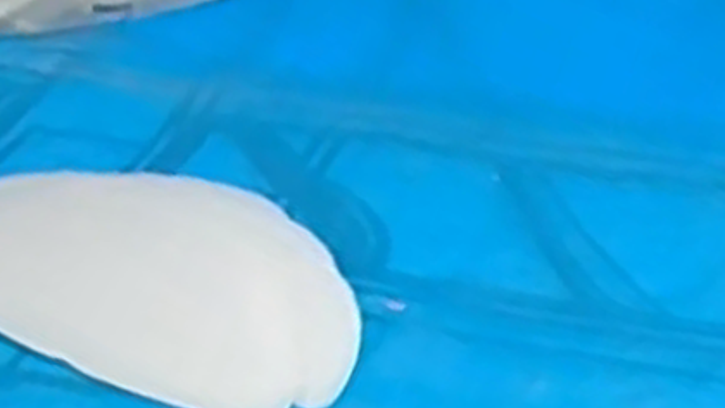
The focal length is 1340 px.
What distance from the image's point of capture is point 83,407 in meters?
0.52

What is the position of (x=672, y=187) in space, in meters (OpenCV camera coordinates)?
(0.147, -0.008, 0.628)

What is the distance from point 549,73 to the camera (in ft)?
2.42

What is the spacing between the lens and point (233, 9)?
0.80 m

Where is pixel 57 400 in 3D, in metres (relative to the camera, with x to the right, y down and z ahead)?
(-0.114, 0.074, 0.524)

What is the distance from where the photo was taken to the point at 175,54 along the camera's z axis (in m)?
0.77

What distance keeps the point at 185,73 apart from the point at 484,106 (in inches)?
6.45

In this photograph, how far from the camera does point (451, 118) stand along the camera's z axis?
2.328 feet

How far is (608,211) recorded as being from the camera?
2.015 ft

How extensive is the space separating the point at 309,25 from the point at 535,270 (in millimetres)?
263

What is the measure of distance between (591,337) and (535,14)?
30.0cm

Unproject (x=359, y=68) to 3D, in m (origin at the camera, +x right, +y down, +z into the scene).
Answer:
(-0.001, -0.075, 0.749)

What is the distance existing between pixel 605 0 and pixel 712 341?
0.32m

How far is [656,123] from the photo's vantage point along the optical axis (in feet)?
2.25

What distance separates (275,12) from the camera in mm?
790

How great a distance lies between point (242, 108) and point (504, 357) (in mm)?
247

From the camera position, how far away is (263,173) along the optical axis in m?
0.66
